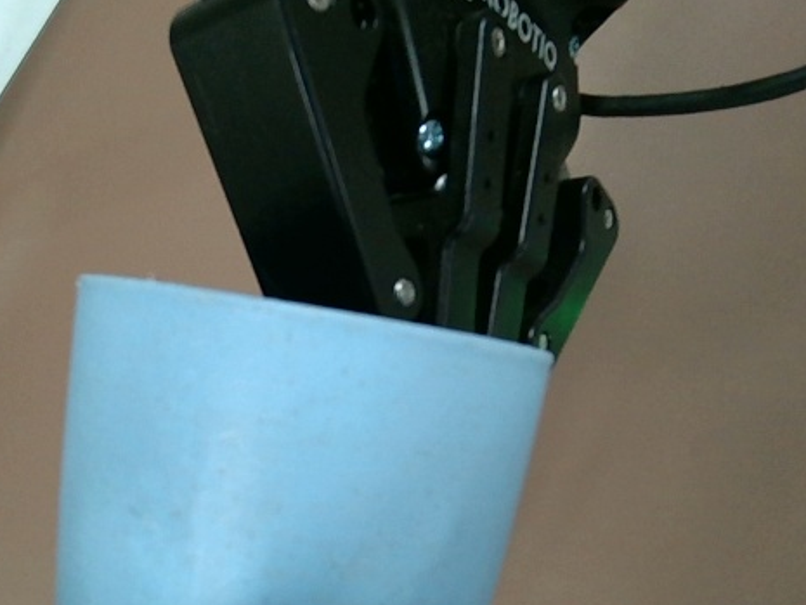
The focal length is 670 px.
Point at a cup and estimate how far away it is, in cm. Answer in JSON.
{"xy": [295, 477], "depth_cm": 8.3}
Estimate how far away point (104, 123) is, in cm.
58.7
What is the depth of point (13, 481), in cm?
56.4
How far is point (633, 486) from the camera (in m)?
0.51
